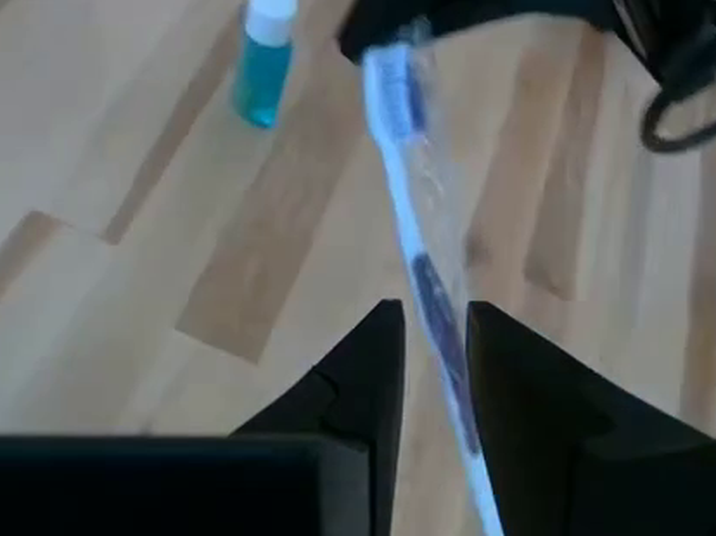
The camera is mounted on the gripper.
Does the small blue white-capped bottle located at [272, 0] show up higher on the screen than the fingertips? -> Yes.
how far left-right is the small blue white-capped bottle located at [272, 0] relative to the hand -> Left: 6.2cm.
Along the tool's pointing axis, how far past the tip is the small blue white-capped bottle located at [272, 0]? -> About 18.7cm.
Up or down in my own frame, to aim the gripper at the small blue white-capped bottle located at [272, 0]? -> Up.
